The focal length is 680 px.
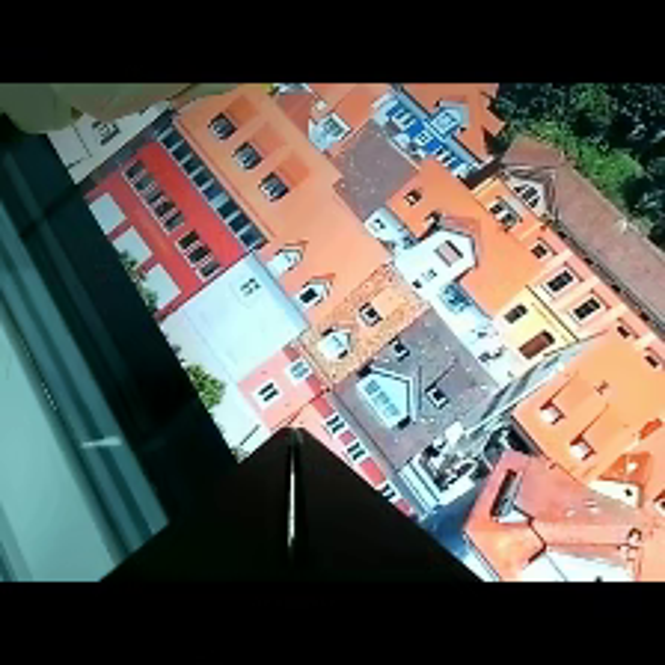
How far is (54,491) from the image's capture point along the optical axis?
0.51 m

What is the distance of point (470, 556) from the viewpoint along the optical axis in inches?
15.62
